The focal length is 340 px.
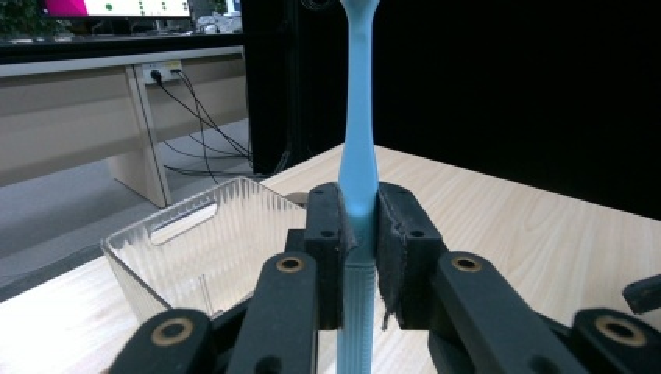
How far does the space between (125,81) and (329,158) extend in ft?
3.691

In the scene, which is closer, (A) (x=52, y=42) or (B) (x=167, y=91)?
(A) (x=52, y=42)

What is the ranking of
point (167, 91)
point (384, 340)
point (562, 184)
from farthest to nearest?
point (167, 91)
point (562, 184)
point (384, 340)

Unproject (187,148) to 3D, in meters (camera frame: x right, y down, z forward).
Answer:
(-0.833, -0.225, 1.968)

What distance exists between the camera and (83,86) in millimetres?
1209

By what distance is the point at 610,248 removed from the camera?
36.6 centimetres

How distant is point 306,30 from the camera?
1.228 metres

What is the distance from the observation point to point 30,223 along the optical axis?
60.19 inches

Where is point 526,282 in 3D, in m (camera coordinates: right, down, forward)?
(0.188, 0.092, 0.323)

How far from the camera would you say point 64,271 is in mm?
1258

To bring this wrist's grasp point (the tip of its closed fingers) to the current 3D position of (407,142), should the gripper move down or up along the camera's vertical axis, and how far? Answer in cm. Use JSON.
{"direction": "up", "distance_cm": 16.6}

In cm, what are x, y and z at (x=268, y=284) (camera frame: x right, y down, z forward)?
(-1.2, 1.8, 6.4)

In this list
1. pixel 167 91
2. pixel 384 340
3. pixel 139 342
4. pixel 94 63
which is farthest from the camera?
pixel 167 91

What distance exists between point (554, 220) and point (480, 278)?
0.424m

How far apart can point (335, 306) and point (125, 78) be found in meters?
1.516

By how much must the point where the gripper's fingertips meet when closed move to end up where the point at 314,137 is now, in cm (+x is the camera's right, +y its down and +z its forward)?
(-7.9, -21.5, 131.1)

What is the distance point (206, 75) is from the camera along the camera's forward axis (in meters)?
1.499

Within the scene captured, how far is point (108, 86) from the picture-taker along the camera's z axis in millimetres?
1262

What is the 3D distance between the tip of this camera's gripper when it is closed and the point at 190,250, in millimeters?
175

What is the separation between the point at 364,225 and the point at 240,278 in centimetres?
22.4

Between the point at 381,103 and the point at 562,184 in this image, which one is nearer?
the point at 562,184

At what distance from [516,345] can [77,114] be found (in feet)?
5.070

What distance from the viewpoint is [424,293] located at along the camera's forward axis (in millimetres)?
76

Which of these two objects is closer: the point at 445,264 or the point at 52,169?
the point at 445,264

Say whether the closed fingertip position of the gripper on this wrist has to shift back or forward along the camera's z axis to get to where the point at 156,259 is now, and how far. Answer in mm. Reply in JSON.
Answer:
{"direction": "forward", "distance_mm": 111}

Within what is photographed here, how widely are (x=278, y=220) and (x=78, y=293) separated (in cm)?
21.4

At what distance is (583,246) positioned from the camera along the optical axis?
0.369 metres
